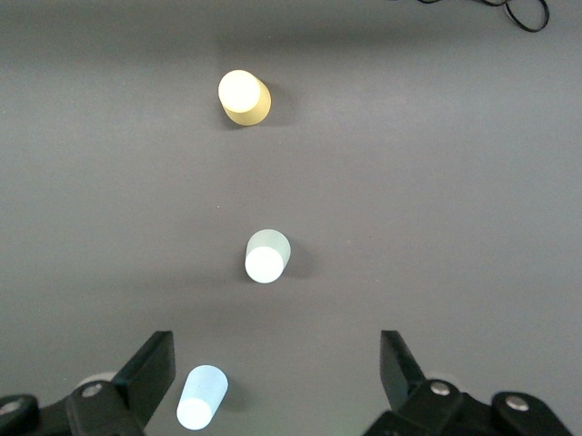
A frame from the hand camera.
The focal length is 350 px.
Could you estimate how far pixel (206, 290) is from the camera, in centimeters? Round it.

62 centimeters

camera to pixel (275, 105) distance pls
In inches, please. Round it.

22 inches

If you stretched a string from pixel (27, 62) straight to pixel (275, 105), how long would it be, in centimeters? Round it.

40 centimeters

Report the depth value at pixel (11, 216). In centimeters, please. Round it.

60 centimeters

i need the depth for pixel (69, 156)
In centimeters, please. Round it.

58 centimeters

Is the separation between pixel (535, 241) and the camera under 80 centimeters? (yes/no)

yes

